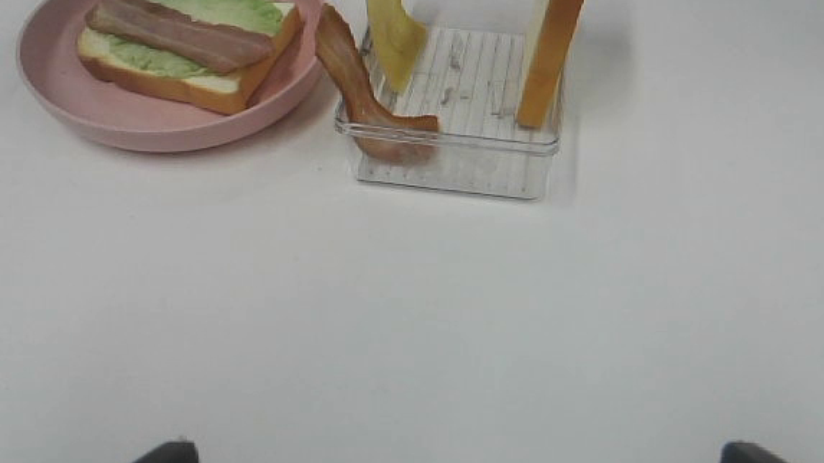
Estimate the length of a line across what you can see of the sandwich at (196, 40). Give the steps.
Physical size ≈ 12.8 cm
Edges: (86, 14), (275, 59)
Size in pixels = √((275 - 86)² + (59 - 14)²) = 194 px
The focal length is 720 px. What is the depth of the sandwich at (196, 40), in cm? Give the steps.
Distance = focal length · physical size / size in pixels = 720 · 12.8 / 194 = 47.5 cm
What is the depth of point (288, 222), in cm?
42.7
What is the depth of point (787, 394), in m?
0.367
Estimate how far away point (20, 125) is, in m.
0.468
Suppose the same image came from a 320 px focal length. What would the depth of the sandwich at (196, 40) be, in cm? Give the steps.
Distance = focal length · physical size / size in pixels = 320 · 12.8 / 194 = 21.1 cm
